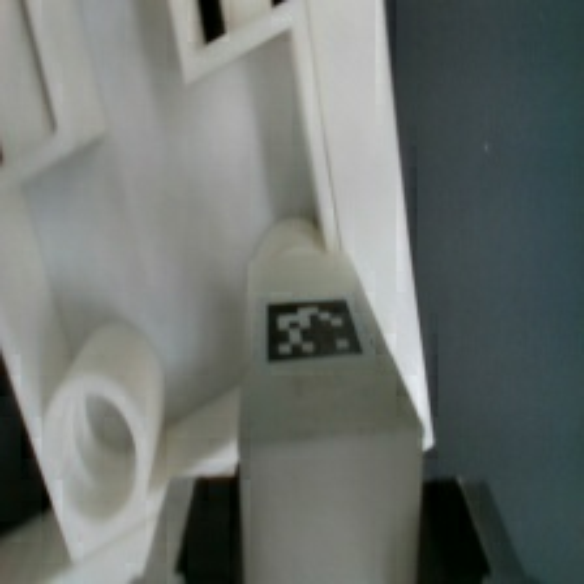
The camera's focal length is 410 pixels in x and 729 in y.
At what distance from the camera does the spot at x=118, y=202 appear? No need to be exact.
Roughly 6 inches
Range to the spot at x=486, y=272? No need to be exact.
Roughly 6 inches
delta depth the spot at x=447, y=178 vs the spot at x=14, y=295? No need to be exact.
Roughly 1 inch
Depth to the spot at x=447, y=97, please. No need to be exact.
Roughly 6 inches
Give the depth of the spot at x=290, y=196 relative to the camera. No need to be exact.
Roughly 6 inches
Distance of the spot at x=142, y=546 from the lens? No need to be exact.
Roughly 5 inches
